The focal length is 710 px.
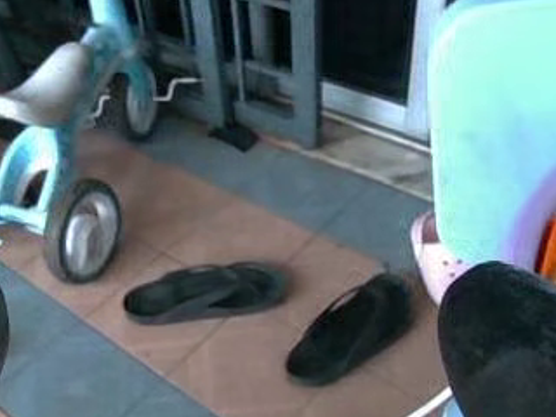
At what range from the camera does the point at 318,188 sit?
4.039 feet

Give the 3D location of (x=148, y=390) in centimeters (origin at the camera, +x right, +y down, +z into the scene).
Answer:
(-18.4, 25.8, 96.7)

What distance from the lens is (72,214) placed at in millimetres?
1034

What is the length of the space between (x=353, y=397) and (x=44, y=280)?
1.764ft

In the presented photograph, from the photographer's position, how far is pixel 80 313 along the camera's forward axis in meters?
1.070

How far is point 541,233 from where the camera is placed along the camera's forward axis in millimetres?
338

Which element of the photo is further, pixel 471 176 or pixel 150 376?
pixel 150 376

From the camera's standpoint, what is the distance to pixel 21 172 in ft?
3.735

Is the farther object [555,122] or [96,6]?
[96,6]

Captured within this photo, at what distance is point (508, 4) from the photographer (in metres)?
0.404

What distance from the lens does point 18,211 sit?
3.652ft

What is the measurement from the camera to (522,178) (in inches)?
17.85

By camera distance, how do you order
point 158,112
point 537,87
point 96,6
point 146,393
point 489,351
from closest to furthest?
point 489,351 → point 537,87 → point 146,393 → point 96,6 → point 158,112

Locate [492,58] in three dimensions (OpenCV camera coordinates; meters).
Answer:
(0.117, -0.083, 0.417)

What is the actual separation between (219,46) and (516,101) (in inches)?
35.25

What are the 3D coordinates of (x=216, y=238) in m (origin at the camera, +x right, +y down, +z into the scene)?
(-0.105, 0.051, 1.162)

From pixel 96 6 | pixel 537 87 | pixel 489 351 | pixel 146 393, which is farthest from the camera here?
pixel 96 6

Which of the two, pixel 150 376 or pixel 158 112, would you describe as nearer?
pixel 150 376

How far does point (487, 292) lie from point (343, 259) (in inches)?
40.28

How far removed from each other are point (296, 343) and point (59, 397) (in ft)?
1.150

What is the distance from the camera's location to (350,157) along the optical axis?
1277mm

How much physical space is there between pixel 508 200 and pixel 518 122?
0.170 ft

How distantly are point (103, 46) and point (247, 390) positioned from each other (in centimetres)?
63.7
